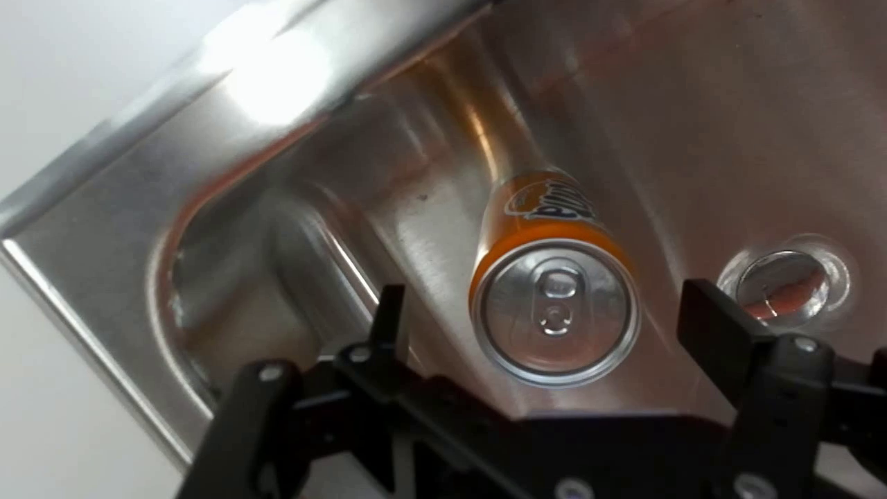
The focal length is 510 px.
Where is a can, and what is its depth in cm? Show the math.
Location: (552, 292)
Edges: (469, 305), (624, 255)
Apparent span = √((624 - 469)² + (305 - 255)²) = 163 px
Physical span ≈ 5.2 cm
Distance from the camera = focal length × physical span / apparent span = 510 × 5.2 / 163 = 16.3 cm
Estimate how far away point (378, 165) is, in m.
0.250
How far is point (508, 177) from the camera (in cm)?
25.6
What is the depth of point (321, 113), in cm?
14.4
